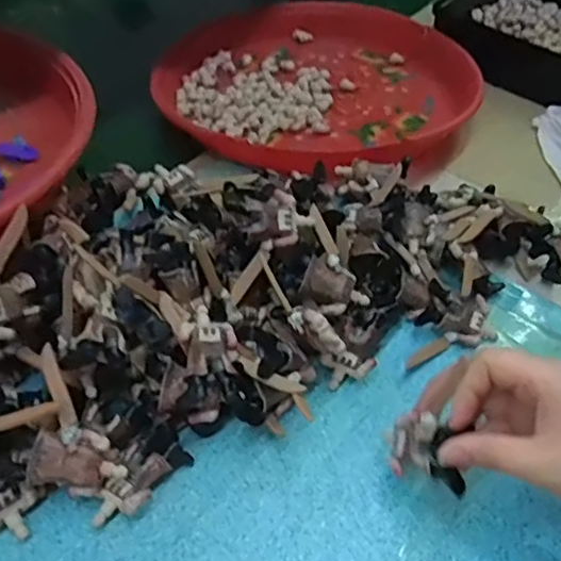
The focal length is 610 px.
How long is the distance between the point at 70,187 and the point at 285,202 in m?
0.190

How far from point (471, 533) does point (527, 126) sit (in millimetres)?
434

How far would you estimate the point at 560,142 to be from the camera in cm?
59.6

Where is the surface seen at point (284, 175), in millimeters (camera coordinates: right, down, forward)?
(6, -88, 534)

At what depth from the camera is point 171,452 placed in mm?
359

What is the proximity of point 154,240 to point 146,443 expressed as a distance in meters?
0.130

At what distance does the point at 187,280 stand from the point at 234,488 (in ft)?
0.431

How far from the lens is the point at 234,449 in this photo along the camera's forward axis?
14.67 inches

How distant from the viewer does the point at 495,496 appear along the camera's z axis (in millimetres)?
353

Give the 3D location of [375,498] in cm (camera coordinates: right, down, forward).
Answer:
(5.8, 13.2, 35.3)

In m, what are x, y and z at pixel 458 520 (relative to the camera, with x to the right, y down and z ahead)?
(0.106, 0.143, 0.343)

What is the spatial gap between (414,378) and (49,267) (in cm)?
24.8

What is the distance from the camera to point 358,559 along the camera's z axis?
0.327 metres

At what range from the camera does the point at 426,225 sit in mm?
471

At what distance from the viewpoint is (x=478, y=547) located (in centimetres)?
33.3

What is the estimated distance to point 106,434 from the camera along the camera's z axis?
0.353 metres

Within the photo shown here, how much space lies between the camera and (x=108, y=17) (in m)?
1.114

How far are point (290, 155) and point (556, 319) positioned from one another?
259 millimetres
